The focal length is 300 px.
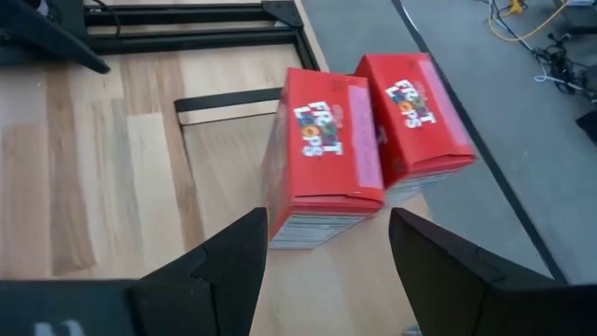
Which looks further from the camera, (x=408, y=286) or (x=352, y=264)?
(x=352, y=264)

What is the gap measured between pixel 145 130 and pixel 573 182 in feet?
7.362

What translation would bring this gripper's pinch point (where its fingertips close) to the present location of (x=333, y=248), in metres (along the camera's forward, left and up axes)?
(0.135, -0.015, -0.045)

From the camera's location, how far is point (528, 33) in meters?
2.295

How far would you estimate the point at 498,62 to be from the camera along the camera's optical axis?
2.069 m

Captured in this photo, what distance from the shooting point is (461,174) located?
1580 millimetres

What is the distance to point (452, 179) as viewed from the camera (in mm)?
1552

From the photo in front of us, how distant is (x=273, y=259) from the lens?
0.752ft

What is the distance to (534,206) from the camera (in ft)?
5.269

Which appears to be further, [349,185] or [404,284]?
[349,185]

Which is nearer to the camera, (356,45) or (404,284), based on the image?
(404,284)

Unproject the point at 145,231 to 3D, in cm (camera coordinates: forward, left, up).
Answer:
(35.2, 18.3, -7.2)

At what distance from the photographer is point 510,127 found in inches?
71.68

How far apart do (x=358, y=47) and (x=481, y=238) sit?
125.0 centimetres

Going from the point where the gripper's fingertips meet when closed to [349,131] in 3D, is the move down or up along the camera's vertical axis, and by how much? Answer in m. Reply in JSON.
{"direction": "up", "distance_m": 0.037}

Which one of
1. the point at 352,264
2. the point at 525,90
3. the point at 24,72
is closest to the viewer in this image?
the point at 352,264

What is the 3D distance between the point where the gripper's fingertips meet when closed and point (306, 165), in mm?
31

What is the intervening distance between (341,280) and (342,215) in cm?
11.4

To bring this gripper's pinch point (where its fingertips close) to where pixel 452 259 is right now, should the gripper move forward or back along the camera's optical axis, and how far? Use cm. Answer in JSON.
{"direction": "back", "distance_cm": 4.1}

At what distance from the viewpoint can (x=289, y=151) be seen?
133mm

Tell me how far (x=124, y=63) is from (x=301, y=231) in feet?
1.357

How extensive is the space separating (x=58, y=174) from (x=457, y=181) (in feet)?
5.333

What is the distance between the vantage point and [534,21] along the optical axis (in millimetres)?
2371

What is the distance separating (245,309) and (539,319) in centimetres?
6.3

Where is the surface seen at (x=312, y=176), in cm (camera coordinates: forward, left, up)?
(13.0, -0.4, -0.3)

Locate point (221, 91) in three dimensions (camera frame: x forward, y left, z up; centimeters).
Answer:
(45.3, 12.0, 11.7)

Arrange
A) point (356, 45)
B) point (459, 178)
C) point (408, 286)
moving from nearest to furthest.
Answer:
point (408, 286) → point (459, 178) → point (356, 45)
